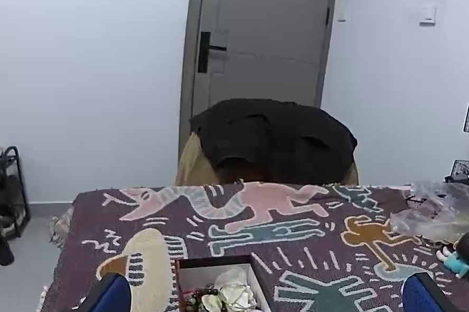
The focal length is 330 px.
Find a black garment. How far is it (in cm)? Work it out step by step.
Location: (298, 144)
Endpoints: (191, 128), (352, 152)
Apparent size = √((352 - 191)² + (152 - 128)²) = 163 px
Actual size ≈ 47.8 cm
Depth = focal length · actual size / apparent size = 330 · 47.8 / 163 = 96.8 cm
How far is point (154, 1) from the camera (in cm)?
150.7
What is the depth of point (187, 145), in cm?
91.8
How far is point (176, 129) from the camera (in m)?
1.847
